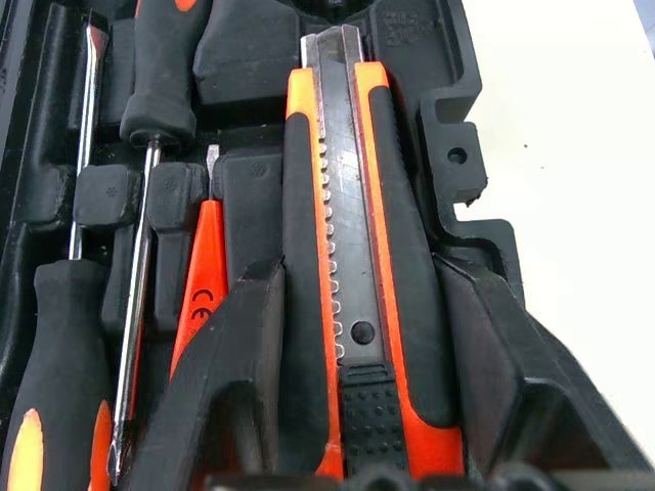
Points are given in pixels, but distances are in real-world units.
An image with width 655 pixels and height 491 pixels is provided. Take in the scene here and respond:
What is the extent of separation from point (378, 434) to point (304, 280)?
0.034m

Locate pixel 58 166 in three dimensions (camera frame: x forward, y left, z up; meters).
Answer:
(0.125, 0.084, 0.026)

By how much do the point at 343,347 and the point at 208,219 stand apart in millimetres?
55

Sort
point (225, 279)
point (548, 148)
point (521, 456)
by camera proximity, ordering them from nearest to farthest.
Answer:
1. point (521, 456)
2. point (225, 279)
3. point (548, 148)

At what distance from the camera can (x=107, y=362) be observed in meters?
0.110

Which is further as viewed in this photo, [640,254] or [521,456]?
[640,254]

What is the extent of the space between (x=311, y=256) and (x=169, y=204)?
0.163 feet

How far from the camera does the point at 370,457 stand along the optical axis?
7.5cm

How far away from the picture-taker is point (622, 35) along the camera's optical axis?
136 mm

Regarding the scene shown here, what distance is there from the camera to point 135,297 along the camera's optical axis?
10.9 centimetres

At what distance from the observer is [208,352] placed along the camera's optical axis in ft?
0.203

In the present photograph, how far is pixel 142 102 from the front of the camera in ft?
0.397

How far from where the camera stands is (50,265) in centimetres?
11.1

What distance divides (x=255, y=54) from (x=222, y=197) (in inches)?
1.89

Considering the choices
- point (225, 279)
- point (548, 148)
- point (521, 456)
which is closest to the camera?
point (521, 456)

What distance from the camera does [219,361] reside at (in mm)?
60

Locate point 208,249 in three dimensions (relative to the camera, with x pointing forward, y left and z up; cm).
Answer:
(10.9, 3.2, 0.0)

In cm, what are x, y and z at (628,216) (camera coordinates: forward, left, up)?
(11.9, -9.0, 1.0)

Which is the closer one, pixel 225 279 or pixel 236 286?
pixel 236 286

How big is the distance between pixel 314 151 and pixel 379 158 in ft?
0.051

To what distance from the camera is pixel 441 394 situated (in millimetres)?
77

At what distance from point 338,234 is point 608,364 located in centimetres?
8.4

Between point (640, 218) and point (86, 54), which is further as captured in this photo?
point (86, 54)
